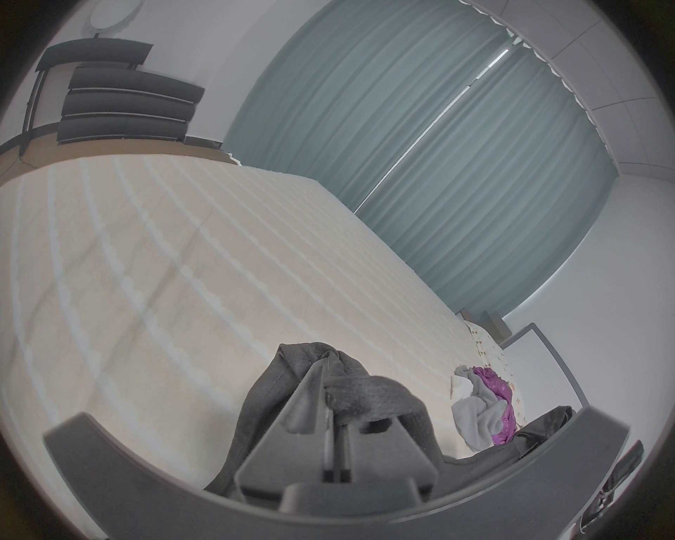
The range from the camera to pixel (294,228) is forty-nine centimetres.
The direct distance between pixel (286,160) and pixel (336,326) works out to one hundred sixty-three centimetres.
Pixel (286,160) appears at a camera distance of one hundred forty-five centimetres.
The scene depth at pixel (302,303) is thirty-one centimetres.
The 3D distance between pixel (302,303) and pixel (294,228) comes to twenty-five centimetres.
In camera coordinates, pixel (417,349) has a depth of forty-six centimetres.
